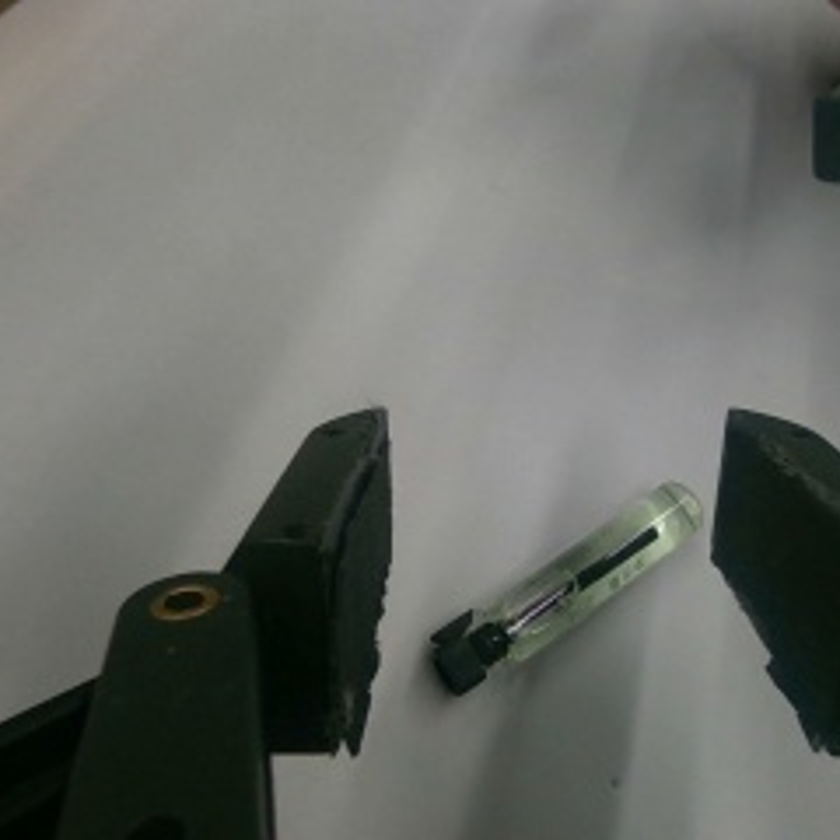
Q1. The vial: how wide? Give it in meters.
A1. 0.011 meters

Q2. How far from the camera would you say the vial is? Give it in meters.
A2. 0.116 meters

